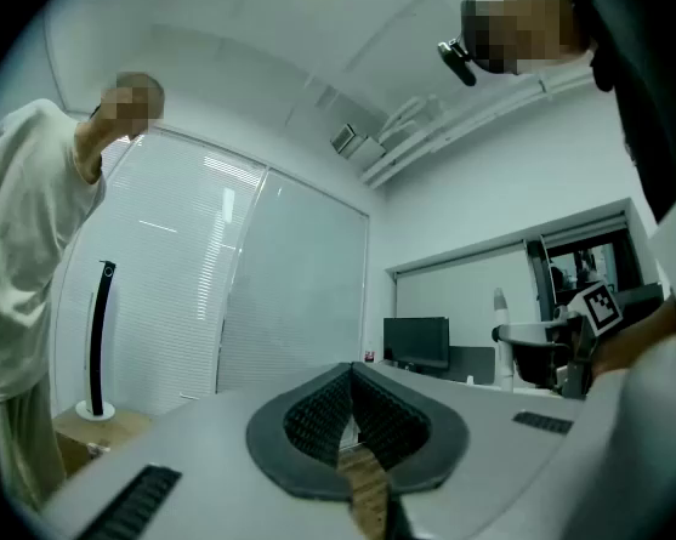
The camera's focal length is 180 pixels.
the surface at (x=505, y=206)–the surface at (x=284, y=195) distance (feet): 5.7
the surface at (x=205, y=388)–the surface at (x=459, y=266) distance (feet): 6.8
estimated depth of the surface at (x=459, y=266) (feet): 4.5
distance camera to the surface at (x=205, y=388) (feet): 2.8
